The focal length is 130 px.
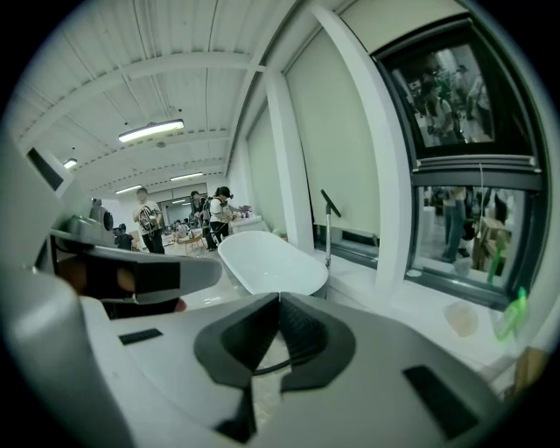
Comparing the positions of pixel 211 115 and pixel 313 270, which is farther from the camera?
pixel 211 115

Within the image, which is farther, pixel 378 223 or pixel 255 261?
pixel 255 261

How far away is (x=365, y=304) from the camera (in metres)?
0.655

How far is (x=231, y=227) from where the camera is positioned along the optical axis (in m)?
2.064

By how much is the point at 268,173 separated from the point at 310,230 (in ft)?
3.989

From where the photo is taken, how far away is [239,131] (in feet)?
8.170

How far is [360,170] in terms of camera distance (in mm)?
760

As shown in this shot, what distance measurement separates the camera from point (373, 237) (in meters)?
1.211

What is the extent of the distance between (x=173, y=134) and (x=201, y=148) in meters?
1.060

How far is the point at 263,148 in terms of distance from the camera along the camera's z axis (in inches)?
78.17

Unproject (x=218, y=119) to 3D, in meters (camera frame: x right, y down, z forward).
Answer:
(-1.271, -2.154, 2.112)

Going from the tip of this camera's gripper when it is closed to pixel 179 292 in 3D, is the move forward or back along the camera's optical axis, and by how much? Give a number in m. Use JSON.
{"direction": "back", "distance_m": 0.031}

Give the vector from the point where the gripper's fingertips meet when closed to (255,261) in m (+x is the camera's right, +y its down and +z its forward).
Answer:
(-0.292, 0.382, 1.434)

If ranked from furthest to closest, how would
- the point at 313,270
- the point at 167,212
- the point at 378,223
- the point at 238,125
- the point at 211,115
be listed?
the point at 167,212, the point at 238,125, the point at 211,115, the point at 313,270, the point at 378,223

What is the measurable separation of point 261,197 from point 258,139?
1077 mm

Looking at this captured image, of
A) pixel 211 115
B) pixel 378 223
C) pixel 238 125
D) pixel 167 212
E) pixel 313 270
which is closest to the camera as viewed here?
pixel 378 223

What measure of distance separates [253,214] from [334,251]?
1.577 m

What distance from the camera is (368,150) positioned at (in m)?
0.664

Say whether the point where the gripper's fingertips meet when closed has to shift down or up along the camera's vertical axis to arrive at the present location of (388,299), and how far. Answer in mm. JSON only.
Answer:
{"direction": "down", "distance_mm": 335}

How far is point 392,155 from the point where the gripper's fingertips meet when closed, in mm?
649

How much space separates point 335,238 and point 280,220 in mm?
836

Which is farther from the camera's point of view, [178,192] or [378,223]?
[178,192]

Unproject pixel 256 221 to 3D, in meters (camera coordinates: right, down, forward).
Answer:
(-0.403, -0.055, 2.194)

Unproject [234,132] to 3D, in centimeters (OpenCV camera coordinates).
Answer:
(-100.0, -202.3, 244.8)

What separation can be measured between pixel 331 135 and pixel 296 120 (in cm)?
55.4

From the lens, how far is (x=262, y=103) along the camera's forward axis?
1.603 metres

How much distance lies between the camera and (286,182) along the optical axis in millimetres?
1279
